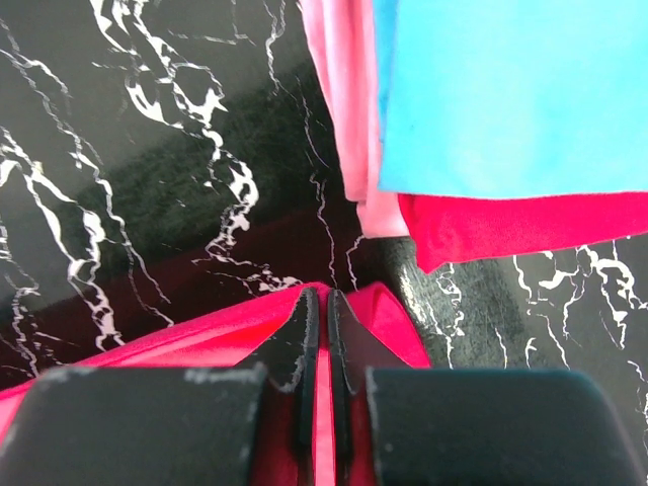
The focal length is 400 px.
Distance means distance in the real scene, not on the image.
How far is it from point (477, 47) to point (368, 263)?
0.510 feet

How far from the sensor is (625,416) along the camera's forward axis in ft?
0.90

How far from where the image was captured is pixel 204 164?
243 mm

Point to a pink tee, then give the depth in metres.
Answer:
(350, 111), 0.190 metres

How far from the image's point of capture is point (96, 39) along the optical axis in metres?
0.23

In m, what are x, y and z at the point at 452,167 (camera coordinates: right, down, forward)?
(0.044, -0.028, 0.139)

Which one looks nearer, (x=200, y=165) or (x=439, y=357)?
(x=200, y=165)

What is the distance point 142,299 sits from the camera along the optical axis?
0.892 ft

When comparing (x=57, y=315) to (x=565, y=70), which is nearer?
(x=565, y=70)

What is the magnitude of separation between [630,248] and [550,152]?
0.519 feet

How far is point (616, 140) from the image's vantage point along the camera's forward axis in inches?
4.92

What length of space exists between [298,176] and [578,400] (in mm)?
219

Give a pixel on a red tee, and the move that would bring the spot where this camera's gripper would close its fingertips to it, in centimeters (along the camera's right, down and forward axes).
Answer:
[506,228], offset (8.0, -2.8, 2.4)

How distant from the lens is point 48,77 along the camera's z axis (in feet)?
0.77

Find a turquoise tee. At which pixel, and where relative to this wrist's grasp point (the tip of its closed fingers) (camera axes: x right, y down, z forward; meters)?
(506,91), offset (0.057, -0.068, -0.027)

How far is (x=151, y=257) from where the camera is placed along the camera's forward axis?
0.861 ft

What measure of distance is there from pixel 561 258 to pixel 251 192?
7.73 inches

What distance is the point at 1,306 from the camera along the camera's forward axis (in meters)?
0.28

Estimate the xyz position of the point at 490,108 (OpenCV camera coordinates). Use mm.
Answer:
(52, -44, 125)

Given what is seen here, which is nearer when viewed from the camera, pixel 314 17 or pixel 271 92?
pixel 314 17
